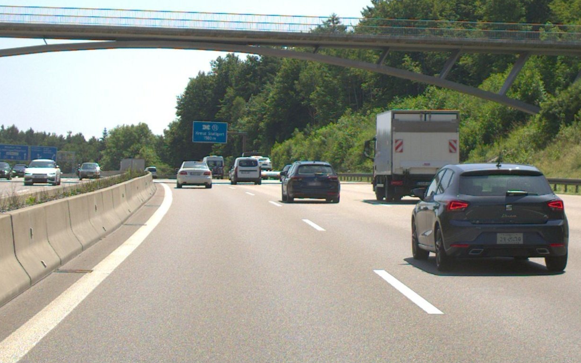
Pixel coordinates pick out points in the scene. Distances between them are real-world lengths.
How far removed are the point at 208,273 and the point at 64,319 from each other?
19.9 feet

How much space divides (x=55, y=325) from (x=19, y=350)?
188cm

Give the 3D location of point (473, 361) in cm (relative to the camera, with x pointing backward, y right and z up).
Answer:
(-1204, 136, -133)

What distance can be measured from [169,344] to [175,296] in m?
4.34

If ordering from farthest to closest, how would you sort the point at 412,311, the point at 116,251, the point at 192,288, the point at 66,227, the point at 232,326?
1. the point at 116,251
2. the point at 66,227
3. the point at 192,288
4. the point at 412,311
5. the point at 232,326

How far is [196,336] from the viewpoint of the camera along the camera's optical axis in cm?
1359

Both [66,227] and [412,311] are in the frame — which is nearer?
[412,311]

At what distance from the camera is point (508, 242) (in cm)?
1964

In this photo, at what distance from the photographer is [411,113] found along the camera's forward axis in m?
54.5

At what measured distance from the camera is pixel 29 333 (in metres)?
13.7

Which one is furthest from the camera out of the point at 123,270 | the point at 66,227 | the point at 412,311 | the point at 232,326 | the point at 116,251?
the point at 116,251

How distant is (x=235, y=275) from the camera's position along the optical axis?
20250 millimetres

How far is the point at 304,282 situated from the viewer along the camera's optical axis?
19419mm

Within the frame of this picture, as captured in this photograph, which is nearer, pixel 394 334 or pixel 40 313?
pixel 394 334

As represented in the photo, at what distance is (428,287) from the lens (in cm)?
1868

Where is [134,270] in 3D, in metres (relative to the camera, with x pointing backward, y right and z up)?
(-20.81, -2.01, -1.14)

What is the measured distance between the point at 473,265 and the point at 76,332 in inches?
289

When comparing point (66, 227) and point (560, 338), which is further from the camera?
point (66, 227)

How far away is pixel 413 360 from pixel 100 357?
2.32 m

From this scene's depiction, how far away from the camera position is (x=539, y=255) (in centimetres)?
1966

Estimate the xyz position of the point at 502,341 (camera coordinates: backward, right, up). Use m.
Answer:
(-13.32, 1.74, -1.31)

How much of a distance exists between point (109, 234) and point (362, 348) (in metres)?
15.7

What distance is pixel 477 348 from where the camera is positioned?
12.9m
